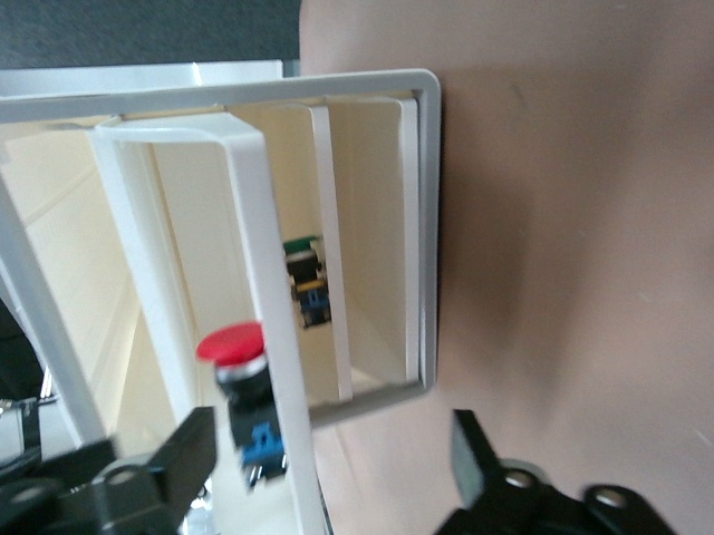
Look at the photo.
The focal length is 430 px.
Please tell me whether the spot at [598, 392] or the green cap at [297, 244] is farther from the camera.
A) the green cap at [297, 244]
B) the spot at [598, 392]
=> A)
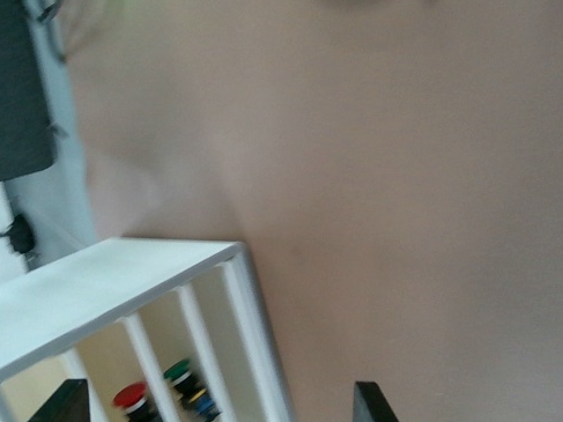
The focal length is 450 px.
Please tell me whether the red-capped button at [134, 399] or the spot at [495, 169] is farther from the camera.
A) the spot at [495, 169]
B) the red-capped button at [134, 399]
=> B)
